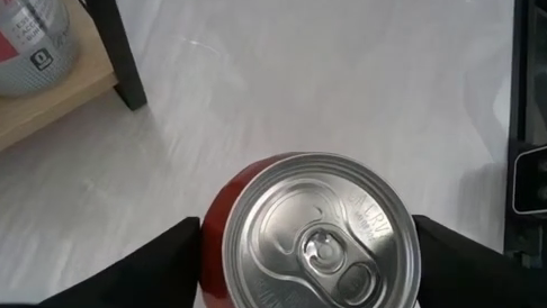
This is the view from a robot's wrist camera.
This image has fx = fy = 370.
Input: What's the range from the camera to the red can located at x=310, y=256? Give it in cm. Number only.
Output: 9.1
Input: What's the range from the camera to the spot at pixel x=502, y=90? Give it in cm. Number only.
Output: 28.2
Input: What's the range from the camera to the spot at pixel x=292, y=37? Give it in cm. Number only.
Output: 26.1
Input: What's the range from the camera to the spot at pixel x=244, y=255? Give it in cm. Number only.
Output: 8.8
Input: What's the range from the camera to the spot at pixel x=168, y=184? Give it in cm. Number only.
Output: 21.4
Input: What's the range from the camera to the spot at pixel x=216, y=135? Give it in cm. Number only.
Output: 22.8
